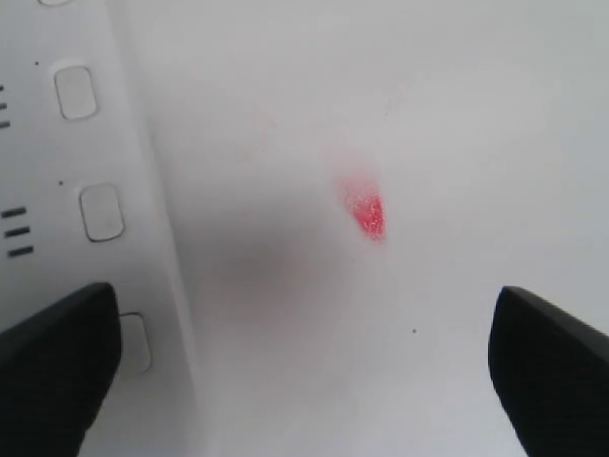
Input: Is point column 46, row 348 or is point column 552, row 141 the farther one from the camera? Use a full sentence.
Output: Seen from the camera, of point column 46, row 348 and point column 552, row 141 the further one is point column 552, row 141.
Input: In terms of depth, which comes first from the camera: point column 167, row 277 or point column 366, row 292? Use a full sentence.
Output: Looking at point column 167, row 277 and point column 366, row 292, what sits nearer the lens is point column 167, row 277.
Input: i need the depth for point column 248, row 373
(in inches) Use a full sentence.
Output: Point column 248, row 373 is at a depth of 7.3 inches.
Input: depth of point column 157, row 317
(in inches) Use a full sentence.
Output: From the lens, point column 157, row 317 is about 6.2 inches away.
Input: Estimate depth: point column 45, row 108. (in inches) Use a full sentence.
Output: The z-distance from the camera to point column 45, row 108 is 6.3 inches.
